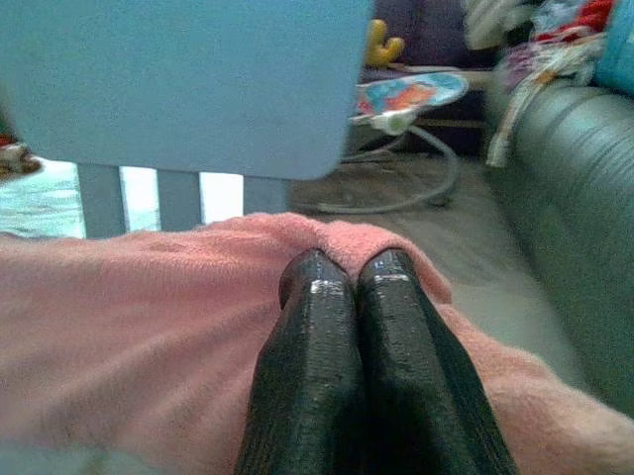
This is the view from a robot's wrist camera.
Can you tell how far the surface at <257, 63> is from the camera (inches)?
approx. 13.8 inches
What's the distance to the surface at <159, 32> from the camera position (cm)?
approx. 35.4 centimeters
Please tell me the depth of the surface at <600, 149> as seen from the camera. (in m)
approx. 0.644 meters
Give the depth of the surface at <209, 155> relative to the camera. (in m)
approx. 0.387 meters
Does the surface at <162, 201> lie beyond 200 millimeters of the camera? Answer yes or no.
yes
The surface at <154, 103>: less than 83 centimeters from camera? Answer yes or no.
yes
